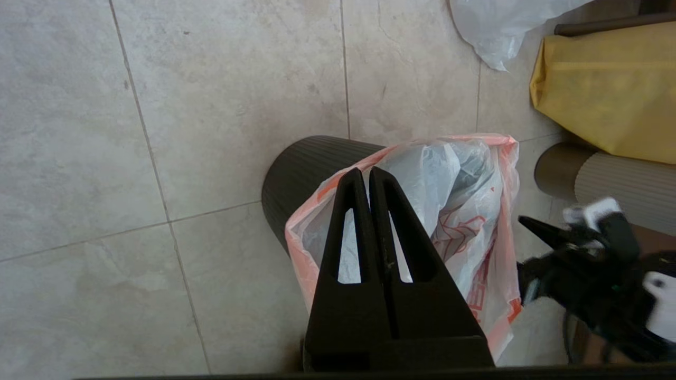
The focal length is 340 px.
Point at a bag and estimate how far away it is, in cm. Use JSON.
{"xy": [604, 74], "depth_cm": 63.3}
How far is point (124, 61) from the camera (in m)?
0.425
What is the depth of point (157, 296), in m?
0.524
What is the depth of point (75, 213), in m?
0.448
